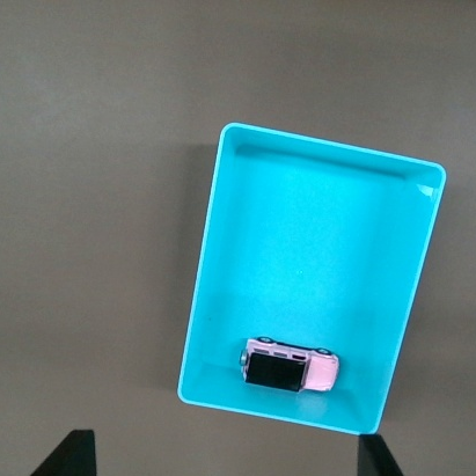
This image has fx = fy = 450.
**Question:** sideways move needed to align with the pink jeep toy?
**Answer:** 3 cm right

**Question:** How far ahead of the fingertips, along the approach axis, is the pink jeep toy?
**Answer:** about 39 cm

